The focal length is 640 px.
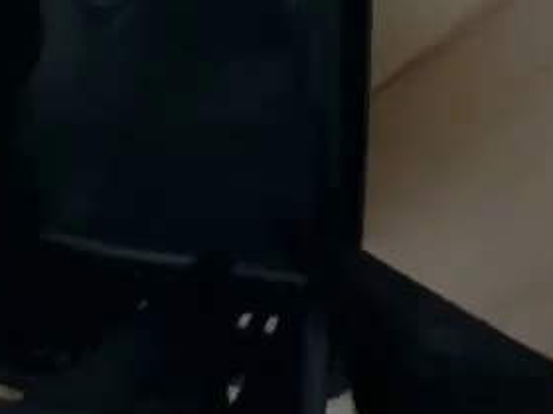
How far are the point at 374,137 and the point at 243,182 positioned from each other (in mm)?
40

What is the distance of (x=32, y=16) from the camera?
0.180m

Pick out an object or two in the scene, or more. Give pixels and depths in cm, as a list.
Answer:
- black slatted basket [54,127]: 18.9 cm

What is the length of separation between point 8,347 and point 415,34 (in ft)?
0.431

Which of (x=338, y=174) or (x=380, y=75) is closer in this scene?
(x=338, y=174)

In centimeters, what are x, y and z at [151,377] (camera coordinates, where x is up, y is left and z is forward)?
(-1.7, 1.2, 6.3)

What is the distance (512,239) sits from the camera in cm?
18.6

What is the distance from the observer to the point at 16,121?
0.191m

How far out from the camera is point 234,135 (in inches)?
6.92

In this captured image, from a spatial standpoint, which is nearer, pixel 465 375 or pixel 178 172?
pixel 465 375

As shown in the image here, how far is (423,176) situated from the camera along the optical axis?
186mm

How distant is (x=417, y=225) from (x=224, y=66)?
0.073 metres

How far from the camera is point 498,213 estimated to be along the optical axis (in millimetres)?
184

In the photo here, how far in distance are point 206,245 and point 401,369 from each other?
11.5cm

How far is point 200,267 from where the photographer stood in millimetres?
95

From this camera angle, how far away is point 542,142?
0.580 feet

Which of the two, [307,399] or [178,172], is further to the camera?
[178,172]

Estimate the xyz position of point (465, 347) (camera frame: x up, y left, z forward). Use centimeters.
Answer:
(-1.5, -2.0, 7.2)
